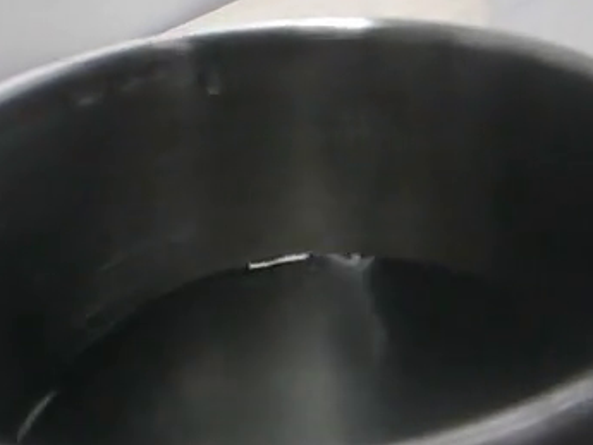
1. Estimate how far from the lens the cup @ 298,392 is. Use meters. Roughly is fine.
0.13 meters.
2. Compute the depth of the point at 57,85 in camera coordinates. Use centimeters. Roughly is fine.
11 centimeters.
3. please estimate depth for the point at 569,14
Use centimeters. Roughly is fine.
14 centimeters.
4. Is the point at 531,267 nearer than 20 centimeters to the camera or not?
Yes.
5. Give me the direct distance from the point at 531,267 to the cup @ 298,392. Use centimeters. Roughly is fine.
4 centimeters.
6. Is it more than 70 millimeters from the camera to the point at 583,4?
Yes.
